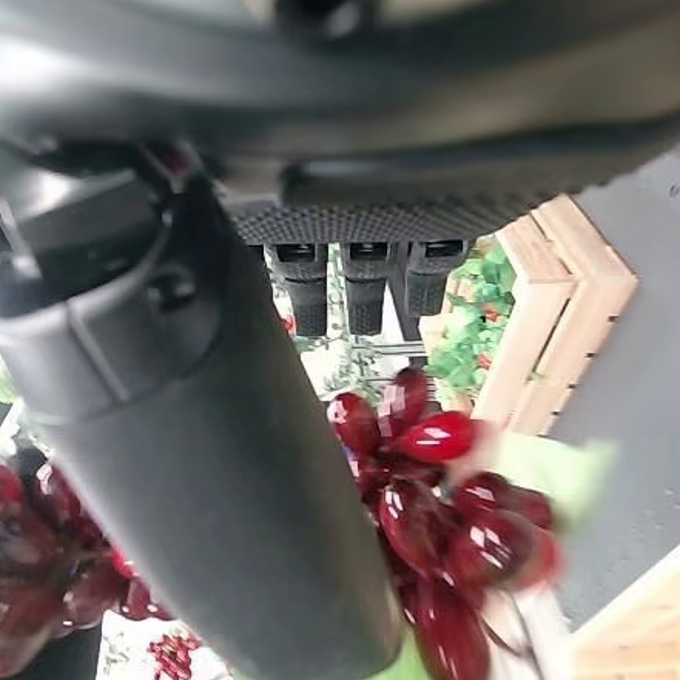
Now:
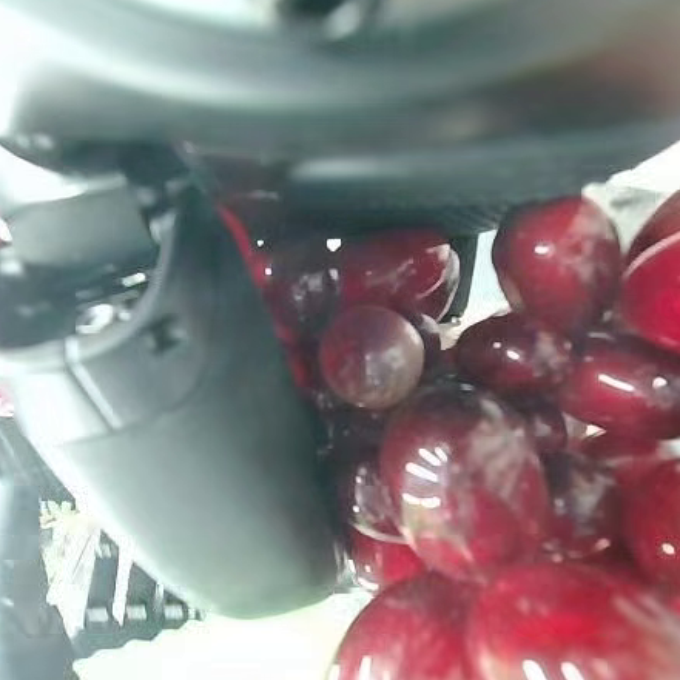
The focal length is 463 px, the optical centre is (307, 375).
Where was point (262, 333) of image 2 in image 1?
moved
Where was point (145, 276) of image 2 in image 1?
moved
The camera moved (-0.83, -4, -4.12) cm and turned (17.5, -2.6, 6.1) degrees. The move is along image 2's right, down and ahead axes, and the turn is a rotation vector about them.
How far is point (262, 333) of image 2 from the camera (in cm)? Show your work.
Match in image 1: it moved, so can't triangulate
Estimated depth ≈ 6.3 cm
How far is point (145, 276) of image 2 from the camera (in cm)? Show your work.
Match in image 1: it moved, so can't triangulate
Estimated depth ≈ 5.5 cm
